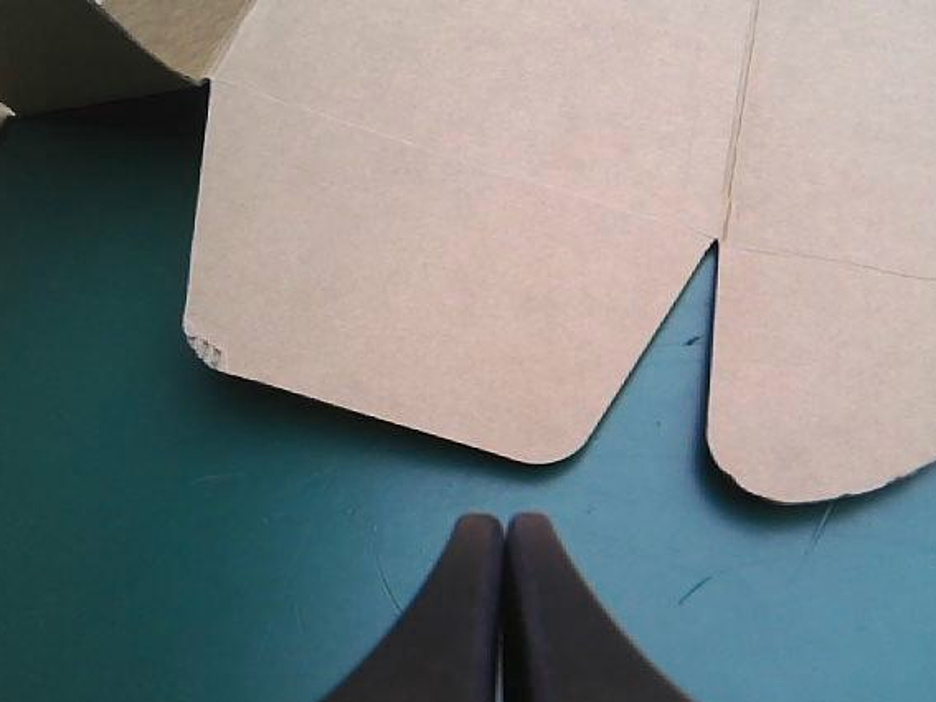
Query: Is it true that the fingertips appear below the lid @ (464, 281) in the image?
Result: yes
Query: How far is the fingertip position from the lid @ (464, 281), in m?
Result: 0.162
